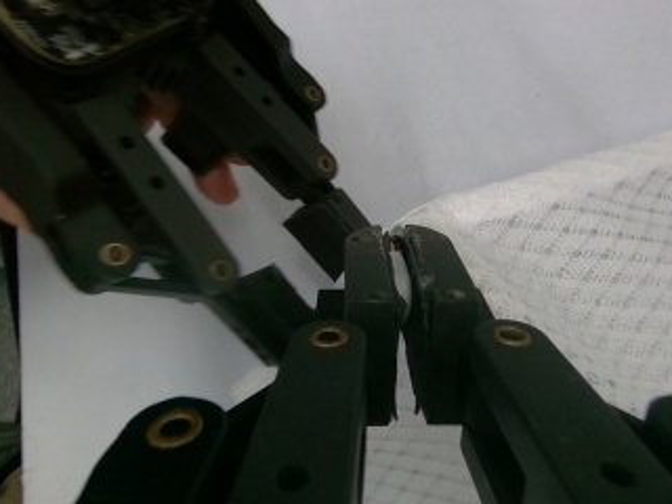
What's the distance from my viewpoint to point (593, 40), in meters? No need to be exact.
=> 0.19 m
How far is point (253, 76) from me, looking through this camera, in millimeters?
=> 130 mm
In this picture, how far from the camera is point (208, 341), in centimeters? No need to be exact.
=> 18 cm
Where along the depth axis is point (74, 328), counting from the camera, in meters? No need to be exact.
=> 0.21 m
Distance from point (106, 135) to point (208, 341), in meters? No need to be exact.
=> 0.10 m
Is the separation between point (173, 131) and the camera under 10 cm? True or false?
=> False
